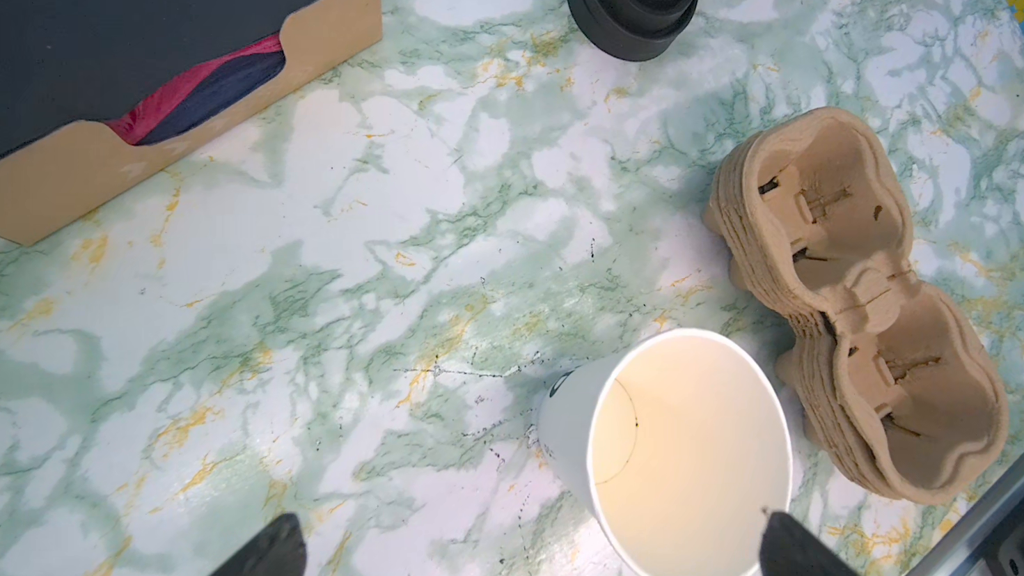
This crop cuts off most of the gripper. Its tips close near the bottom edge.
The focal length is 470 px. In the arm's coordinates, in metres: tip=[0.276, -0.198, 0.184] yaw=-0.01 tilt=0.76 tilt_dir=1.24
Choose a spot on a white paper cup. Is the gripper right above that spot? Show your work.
White paper cup: at (628, 407)
Where the gripper would land: (432, 451)
Offset right in the image ≈ 0.118 m
Offset up in the image ≈ 0.021 m
Image right, in the arm's axes = (cos(yaw), sin(yaw)) = (cos(-0.01), sin(-0.01)) = (1.000, -0.010)
Image up, in the arm's axes = (-sin(yaw), cos(yaw)) = (0.010, 1.000)
Move = offset right × image right + offset up × image up = 0.118 × (1.000, -0.010) + 0.021 × (0.010, 1.000) = (0.118, 0.020) m
Target = tip + move = (0.276, -0.198) + (0.118, 0.020) = (0.394, -0.178) m
Length of the move = √(0.118² + 0.020²) = 0.120 m
Lined up (within 0.02 m)? 0.120 ≥ 0.02, so no
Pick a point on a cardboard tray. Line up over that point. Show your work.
Cardboard tray: at (62, 175)
Where the gripper would land: (432, 451)
Offset right in the image ≈ -0.167 m
Offset up in the image ≈ 0.114 m
Image right, in the arm's axes = (cos(yaw), sin(yaw)) = (cos(-0.01), sin(-0.01)) = (1.000, -0.010)
Image up, in the arm's axes = (-sin(yaw), cos(yaw)) = (0.010, 1.000)
Move = offset right × image right + offset up × image up = -0.167 × (1.000, -0.010) + 0.114 × (0.010, 1.000) = (-0.166, 0.116) m
Target = tip + move = (0.276, -0.198) + (-0.166, 0.116) = (0.110, -0.082) m
Length of the move = √((-0.166)² + 0.116²) = 0.203 m
Lined up before moving (within 0.02 m)? 0.203 ≥ 0.02, so no
